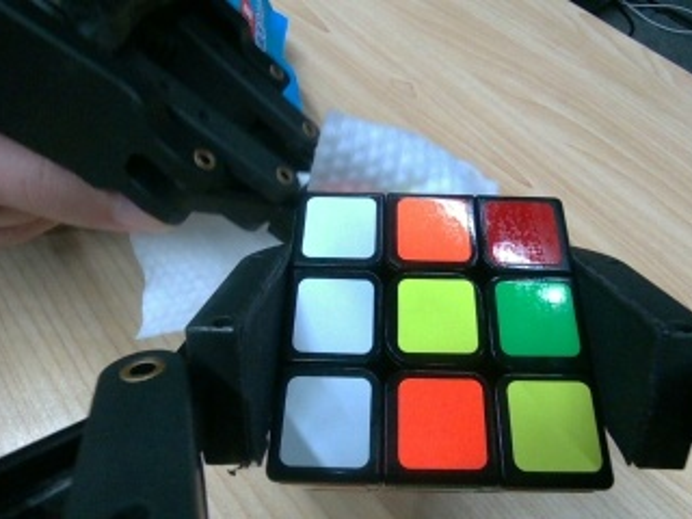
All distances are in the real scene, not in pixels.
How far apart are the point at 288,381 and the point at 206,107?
2.87 inches

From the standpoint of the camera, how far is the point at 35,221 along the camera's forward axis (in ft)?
0.514

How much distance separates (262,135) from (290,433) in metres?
0.097

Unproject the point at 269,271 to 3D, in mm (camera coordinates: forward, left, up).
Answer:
(77, 12, -2)

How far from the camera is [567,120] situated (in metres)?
0.285

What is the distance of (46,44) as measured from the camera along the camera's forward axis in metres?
0.090

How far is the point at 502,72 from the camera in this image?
1.012 ft

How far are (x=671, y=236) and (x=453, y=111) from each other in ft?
0.462

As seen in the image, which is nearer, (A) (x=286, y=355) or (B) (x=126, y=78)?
(A) (x=286, y=355)

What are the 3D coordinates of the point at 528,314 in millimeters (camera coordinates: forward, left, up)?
(77, -31, -9)

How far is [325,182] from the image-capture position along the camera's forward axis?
0.144 meters

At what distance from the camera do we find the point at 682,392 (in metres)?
0.059

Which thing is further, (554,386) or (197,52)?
(197,52)

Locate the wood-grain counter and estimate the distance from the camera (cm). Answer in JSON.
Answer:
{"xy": [615, 139], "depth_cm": 27.7}

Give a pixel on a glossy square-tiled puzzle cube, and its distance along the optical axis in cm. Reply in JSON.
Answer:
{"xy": [440, 336], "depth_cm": 7.6}

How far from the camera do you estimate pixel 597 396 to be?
2.78 inches

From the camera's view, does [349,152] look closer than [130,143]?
No

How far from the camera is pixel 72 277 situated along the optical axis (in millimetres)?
208
